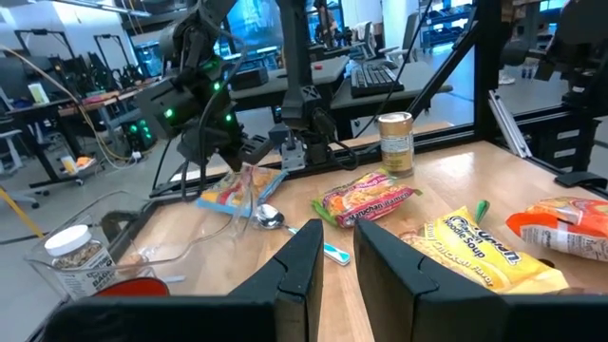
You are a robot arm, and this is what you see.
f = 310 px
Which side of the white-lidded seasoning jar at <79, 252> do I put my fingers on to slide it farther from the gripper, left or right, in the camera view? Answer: right
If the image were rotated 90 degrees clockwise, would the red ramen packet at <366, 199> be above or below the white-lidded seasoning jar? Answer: below
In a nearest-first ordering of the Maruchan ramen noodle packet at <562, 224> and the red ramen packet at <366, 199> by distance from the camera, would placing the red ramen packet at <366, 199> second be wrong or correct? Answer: correct
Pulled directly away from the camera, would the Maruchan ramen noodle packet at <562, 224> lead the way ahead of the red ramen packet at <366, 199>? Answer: no
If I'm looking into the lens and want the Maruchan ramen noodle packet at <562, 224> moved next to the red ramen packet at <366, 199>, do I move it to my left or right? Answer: right
